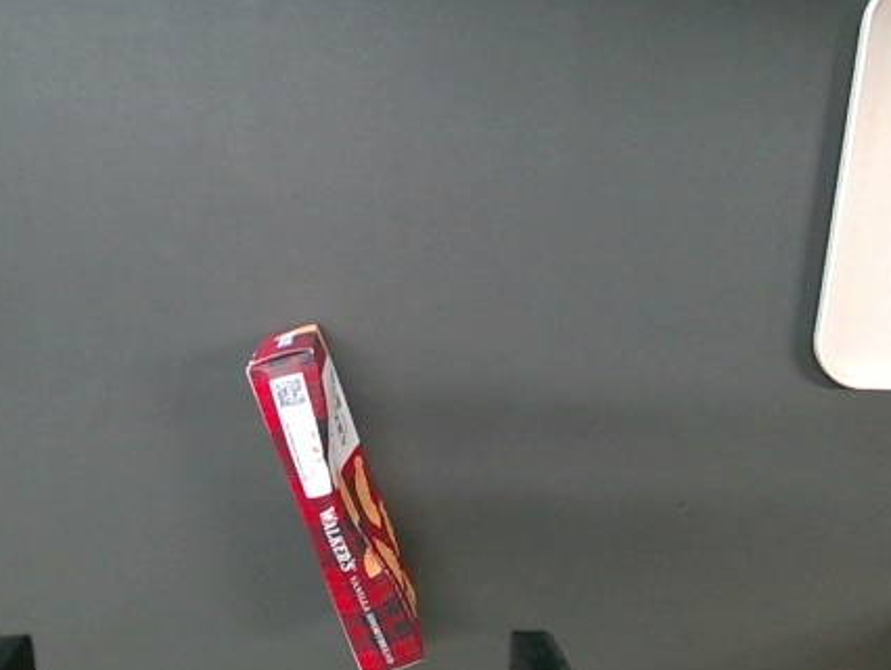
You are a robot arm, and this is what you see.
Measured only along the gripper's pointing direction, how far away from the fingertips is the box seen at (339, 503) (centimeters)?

31

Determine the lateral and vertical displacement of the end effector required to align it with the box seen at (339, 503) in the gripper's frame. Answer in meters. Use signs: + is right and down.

0.02, 0.07

